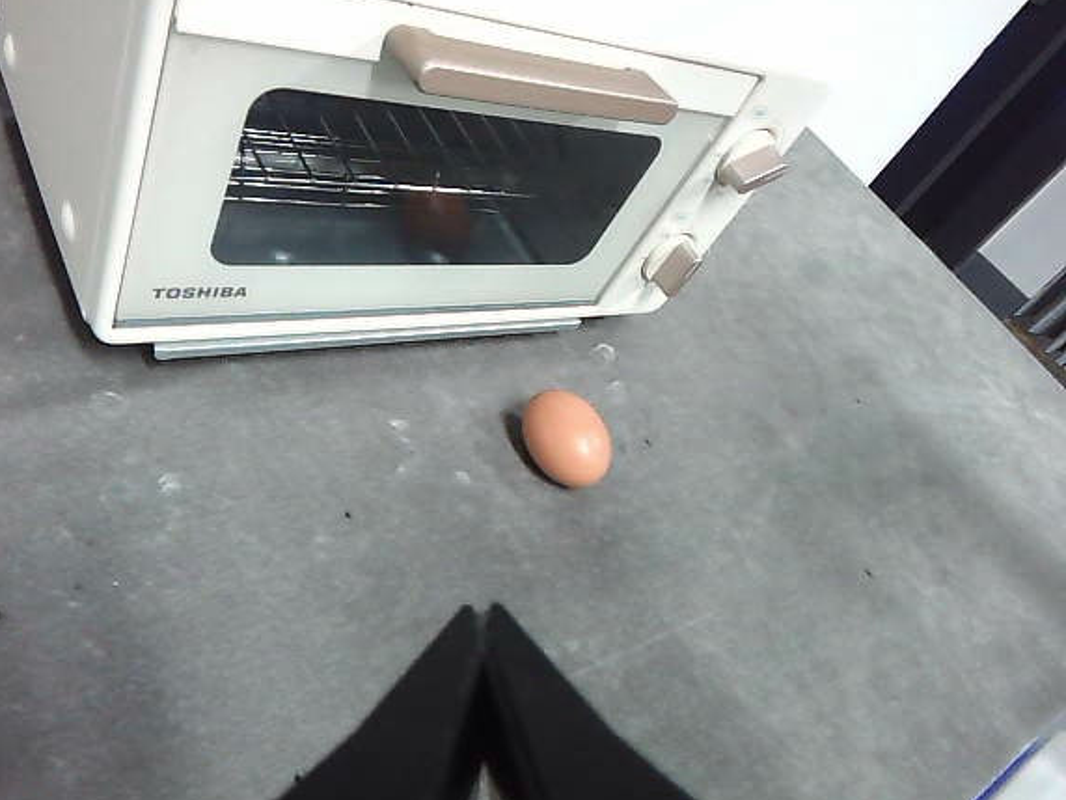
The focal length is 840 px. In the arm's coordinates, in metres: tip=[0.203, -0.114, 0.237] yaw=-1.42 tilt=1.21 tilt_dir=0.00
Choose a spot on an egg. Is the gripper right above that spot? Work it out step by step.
Egg: at (567, 437)
Going straight down, the gripper lands: below the picture
Gap right in the picture ≈ 0.121 m
Gap up in the picture ≈ 0.263 m
Picture right, in the arm's axes = (cos(yaw), sin(yaw)) = (cos(-1.42), sin(-1.42)) = (0.150, -0.989)
Picture up, in the arm's axes = (-sin(yaw), cos(yaw)) = (0.989, 0.150)
Move = gap right × picture right + gap up × picture up = 0.121 × (0.150, -0.989) + 0.263 × (0.989, 0.150) = (0.278, -0.080) m
Goal = tip + move = (0.203, -0.114) + (0.278, -0.080) = (0.481, -0.194) m
Length of the move = √(0.278² + (-0.080)²) = 0.289 m
Lined up (within 0.02 m)? 0.289 ≥ 0.02, so no
